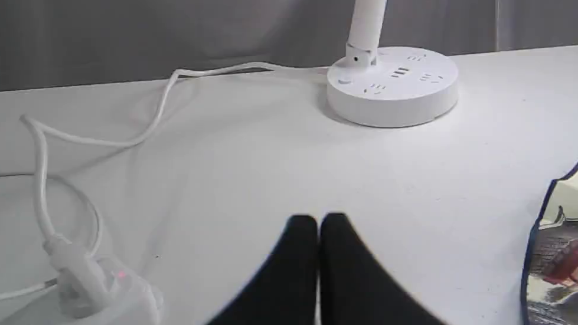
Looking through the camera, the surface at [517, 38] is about 1369 millimeters away.
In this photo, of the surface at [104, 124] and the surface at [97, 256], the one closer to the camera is the surface at [97, 256].
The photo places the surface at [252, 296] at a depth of 82 millimeters.
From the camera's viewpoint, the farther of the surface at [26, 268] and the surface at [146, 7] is the surface at [146, 7].
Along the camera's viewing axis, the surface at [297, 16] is 1415 millimeters out.
